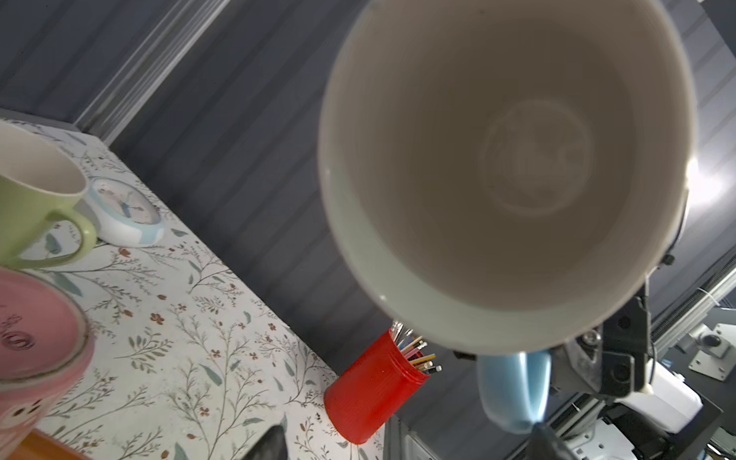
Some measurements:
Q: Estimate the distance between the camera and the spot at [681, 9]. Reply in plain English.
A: I'd say 56.0 centimetres.
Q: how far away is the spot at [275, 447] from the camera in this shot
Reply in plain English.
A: 8.5 centimetres.
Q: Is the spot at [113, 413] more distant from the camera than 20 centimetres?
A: Yes
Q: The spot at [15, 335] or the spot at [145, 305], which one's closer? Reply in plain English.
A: The spot at [15, 335].
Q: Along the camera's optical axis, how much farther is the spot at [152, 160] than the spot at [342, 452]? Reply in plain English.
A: That's about 19.5 centimetres.
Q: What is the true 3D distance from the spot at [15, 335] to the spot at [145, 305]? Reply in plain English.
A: 26.0 centimetres
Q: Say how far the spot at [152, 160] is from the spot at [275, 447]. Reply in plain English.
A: My estimate is 72.5 centimetres.
